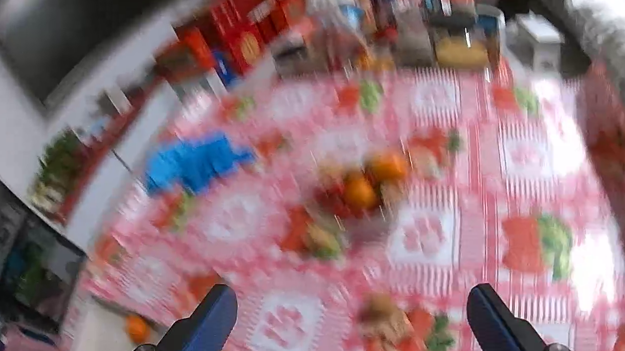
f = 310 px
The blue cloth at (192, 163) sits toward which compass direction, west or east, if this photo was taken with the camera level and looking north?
West.
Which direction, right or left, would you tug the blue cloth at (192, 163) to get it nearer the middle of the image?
Right.
